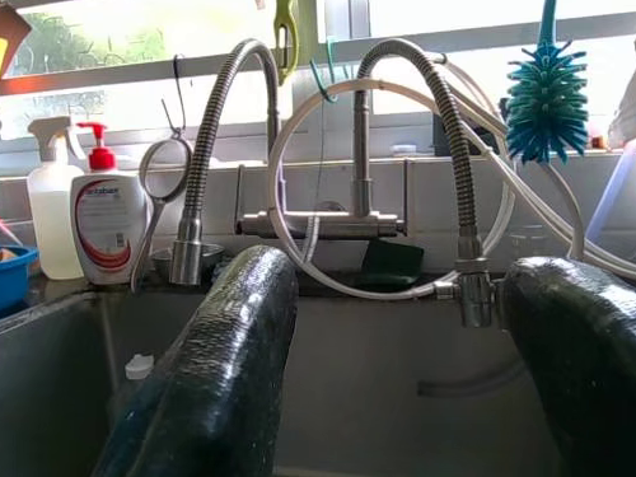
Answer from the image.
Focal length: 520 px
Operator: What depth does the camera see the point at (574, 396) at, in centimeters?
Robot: About 7.1 cm.
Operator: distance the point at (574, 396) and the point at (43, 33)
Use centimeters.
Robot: About 82.9 cm.
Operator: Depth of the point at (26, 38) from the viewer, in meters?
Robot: About 0.695 m.
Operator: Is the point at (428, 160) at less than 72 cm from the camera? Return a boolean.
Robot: True
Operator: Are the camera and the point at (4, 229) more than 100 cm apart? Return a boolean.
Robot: False
